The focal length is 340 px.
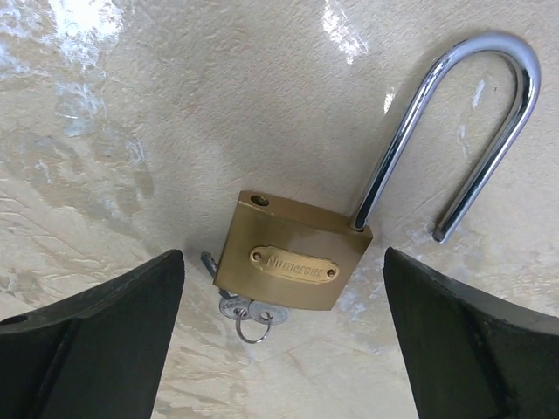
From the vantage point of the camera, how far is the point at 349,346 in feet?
0.64

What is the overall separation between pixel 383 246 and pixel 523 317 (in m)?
0.08

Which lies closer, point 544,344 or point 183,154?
point 544,344

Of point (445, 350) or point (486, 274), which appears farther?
point (486, 274)

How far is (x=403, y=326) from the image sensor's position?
0.411ft

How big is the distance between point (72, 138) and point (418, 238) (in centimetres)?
14.9

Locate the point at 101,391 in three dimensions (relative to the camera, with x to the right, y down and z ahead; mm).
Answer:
(-45, 43, 82)

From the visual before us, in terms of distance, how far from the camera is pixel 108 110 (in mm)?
123

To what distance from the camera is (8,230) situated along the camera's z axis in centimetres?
14.9

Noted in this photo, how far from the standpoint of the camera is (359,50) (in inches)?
4.51

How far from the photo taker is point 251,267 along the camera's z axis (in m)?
0.14

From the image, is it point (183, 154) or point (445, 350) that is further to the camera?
point (183, 154)

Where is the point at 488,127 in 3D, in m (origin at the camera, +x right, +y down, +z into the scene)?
(0.077, -0.033, 0.130)

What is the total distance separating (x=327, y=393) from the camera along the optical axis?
0.22 meters

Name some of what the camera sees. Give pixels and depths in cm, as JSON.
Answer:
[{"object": "bench", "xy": [175, 105], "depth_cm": 12.3}, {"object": "brass padlock", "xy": [293, 261], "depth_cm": 14.0}]

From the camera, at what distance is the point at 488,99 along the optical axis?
12.4 centimetres

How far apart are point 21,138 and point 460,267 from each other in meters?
0.20

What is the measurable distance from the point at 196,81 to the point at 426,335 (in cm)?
11.3
